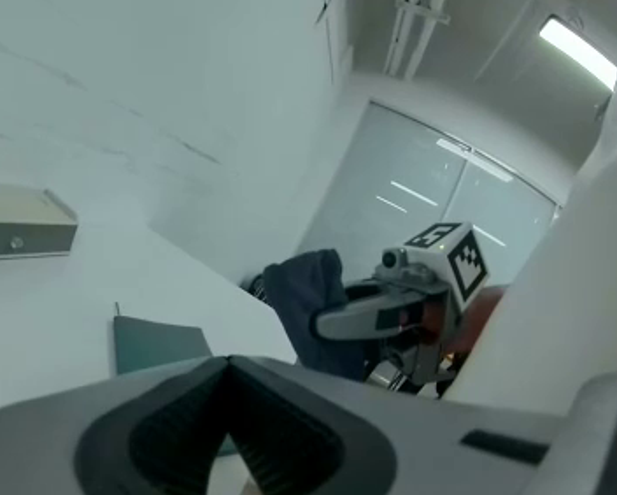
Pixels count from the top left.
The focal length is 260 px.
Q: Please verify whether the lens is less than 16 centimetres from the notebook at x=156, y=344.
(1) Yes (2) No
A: (2) No
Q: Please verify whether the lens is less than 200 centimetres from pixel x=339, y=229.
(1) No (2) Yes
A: (1) No
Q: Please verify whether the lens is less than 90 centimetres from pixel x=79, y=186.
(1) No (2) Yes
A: (2) Yes
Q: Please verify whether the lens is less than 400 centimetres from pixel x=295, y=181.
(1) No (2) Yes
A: (2) Yes
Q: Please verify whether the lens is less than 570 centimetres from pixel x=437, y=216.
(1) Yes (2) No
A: (1) Yes
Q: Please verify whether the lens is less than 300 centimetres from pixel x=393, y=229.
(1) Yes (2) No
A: (1) Yes
